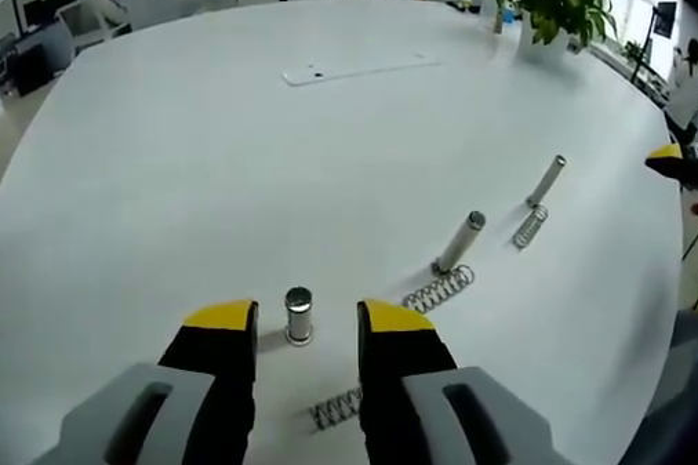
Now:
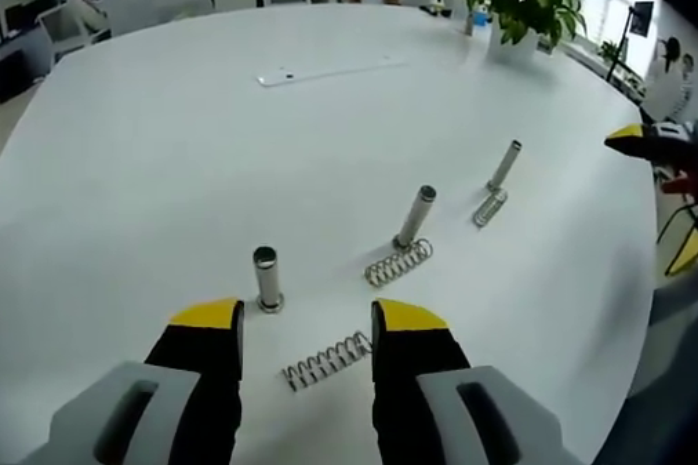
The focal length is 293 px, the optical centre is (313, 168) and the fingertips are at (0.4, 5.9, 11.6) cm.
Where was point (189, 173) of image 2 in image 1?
[210, 180]
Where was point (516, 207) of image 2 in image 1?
[554, 225]
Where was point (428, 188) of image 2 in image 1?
[477, 214]
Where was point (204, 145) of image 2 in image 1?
[226, 150]
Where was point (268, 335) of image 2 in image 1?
[295, 368]
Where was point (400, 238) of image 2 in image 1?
[441, 263]
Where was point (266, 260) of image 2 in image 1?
[301, 303]
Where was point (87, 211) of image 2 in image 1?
[101, 218]
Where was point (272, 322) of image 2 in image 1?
[300, 354]
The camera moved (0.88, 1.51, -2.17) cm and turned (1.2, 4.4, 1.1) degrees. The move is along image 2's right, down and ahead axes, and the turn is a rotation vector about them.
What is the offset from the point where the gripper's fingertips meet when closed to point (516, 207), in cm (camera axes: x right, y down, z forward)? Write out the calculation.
Same point in image 1: (554, 225)
Lens distortion: too large to triangulate
Depth ~ 24.1 cm
Right of the camera ~ 20.5 cm
Down from the camera ~ 3.9 cm
From the fingertips = (right, down, depth) - fingertips = (20.5, 3.9, 24.1) - (0.4, 5.9, 11.6) = (20.1, -2.0, 12.5) cm
Is that point where the fingertips would close? no
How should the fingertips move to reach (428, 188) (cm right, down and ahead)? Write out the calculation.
Same point in image 1: (477, 214)
Lens distortion: too large to triangulate
Depth ~ 17.4 cm
Right of the camera ~ 7.2 cm
Down from the camera ~ 1.2 cm
From the fingertips = (right, down, depth) - fingertips = (7.2, 1.2, 17.4) - (0.4, 5.9, 11.6) = (6.8, -4.7, 5.8) cm
Is that point where the fingertips would close? no
